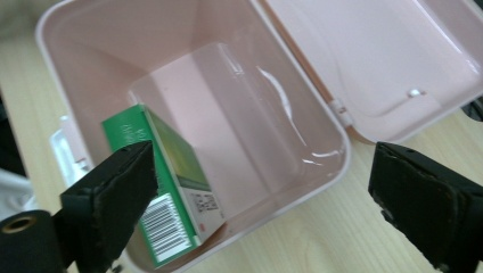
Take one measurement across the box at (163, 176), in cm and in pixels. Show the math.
Actual span: about 9.0 cm
Edges: (135, 106), (192, 248)
Span in the image = sqrt((192 - 135)^2 + (248 - 106)^2) = 153 px
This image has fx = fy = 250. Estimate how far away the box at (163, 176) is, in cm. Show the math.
Depth = focal length * actual span / span in the image = 250 * 9.0 / 153 = 14.7 cm
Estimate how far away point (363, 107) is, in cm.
19.4
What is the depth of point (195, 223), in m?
0.14
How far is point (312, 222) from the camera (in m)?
0.27
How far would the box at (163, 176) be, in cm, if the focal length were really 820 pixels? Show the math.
Depth = focal length * actual span / span in the image = 820 * 9.0 / 153 = 48.2 cm
